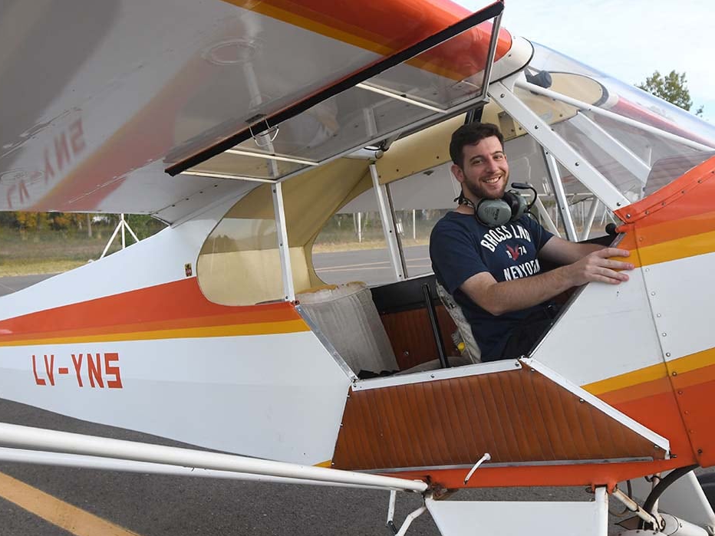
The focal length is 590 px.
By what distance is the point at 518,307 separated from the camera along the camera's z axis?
1.93 m

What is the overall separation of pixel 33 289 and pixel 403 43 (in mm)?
3361

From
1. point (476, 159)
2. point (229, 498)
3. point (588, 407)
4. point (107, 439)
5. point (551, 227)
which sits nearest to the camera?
point (107, 439)

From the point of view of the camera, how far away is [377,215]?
3.32 meters

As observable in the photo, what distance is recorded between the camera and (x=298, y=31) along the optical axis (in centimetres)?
159

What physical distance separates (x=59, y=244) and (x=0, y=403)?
73.5ft

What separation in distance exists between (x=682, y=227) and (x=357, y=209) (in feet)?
6.46

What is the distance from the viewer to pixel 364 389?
233cm

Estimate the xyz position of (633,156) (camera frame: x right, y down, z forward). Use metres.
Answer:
(0.94, -0.38, 1.94)

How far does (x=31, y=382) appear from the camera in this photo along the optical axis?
13.3ft

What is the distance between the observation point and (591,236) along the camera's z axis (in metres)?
2.81

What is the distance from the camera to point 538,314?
2.10 m

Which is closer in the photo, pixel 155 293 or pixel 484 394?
pixel 484 394

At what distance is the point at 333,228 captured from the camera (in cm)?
332

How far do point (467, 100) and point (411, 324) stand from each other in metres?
1.27

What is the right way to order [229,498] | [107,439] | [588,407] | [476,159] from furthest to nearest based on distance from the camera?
[229,498]
[476,159]
[588,407]
[107,439]

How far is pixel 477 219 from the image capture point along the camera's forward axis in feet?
7.05

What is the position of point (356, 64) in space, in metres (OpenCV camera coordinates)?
(0.00, -0.64, 1.85)

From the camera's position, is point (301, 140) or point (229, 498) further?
point (229, 498)

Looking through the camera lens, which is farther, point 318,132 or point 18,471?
point 18,471

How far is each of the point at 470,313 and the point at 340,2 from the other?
1.15 m

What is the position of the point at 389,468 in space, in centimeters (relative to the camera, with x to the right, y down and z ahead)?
(13, 78, 232)

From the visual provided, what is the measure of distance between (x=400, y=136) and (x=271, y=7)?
173cm
